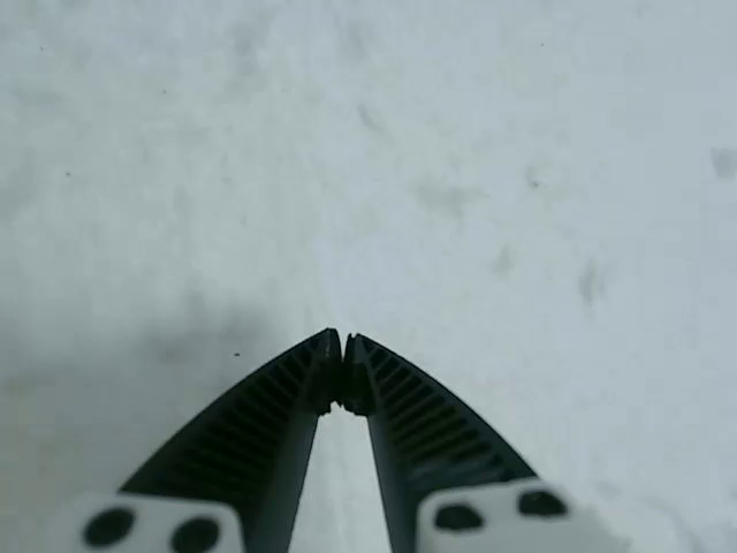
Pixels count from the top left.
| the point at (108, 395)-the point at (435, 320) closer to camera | the point at (108, 395) |
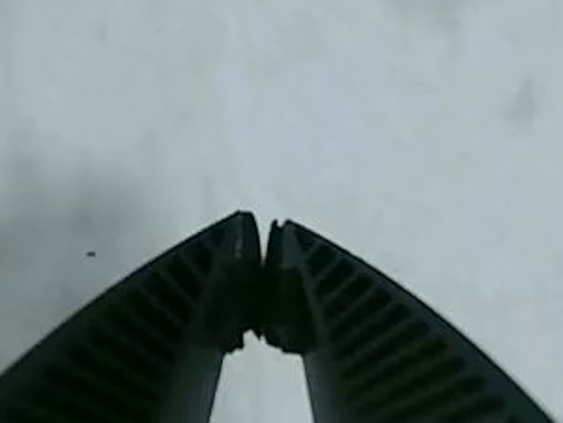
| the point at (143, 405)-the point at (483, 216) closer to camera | the point at (143, 405) |
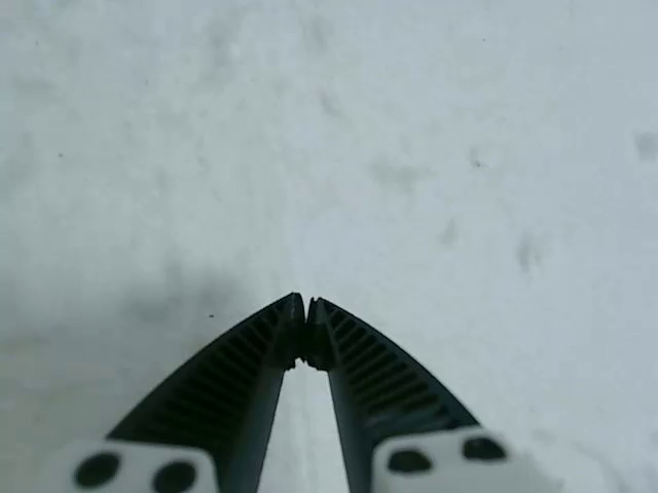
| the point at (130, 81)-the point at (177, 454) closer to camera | the point at (177, 454) |
